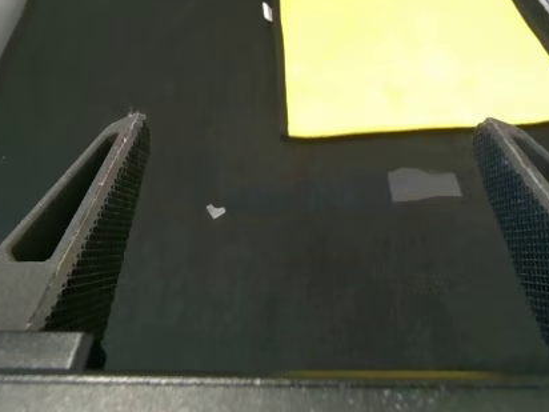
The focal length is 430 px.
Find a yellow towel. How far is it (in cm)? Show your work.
Pixel: (415, 52)
Opposite edges: (284, 52), (535, 36)
Size in pixels = √((535 − 284)² + (52 − 36)²) = 252 px
Real size ≈ 28.2 cm
Depth = focal length × real size / size in pixels = 430 × 28.2 / 252 = 48.1 cm
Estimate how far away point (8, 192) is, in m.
0.381
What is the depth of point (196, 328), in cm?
29.5
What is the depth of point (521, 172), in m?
0.095
